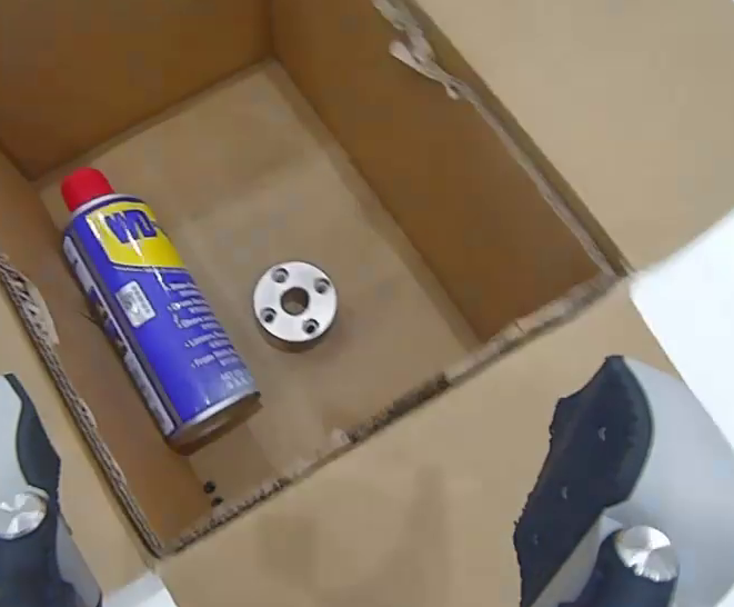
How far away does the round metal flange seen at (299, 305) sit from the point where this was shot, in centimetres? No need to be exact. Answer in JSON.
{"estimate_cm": 39}

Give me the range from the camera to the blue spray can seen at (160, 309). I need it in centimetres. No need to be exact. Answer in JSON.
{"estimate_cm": 31}

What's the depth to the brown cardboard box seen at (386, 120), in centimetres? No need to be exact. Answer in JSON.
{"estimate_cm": 35}

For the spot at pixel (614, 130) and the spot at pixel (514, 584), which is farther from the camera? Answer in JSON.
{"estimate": "spot at pixel (614, 130)"}

